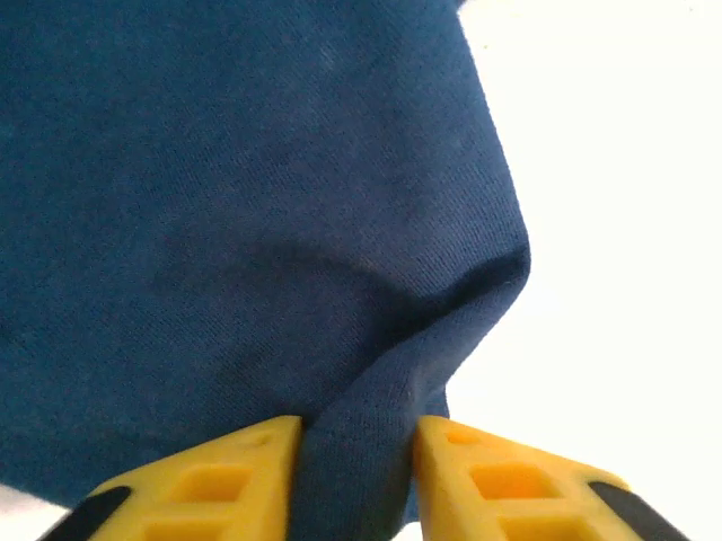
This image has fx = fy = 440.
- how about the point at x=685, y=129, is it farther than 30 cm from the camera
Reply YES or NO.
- NO
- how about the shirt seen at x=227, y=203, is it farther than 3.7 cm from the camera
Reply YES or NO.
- YES
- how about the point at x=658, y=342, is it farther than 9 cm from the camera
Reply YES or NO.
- YES
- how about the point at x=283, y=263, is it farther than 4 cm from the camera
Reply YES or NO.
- YES
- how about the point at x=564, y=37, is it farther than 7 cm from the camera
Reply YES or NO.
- YES
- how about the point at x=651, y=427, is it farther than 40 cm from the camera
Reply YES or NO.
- NO
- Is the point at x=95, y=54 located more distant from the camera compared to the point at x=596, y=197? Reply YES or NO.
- NO
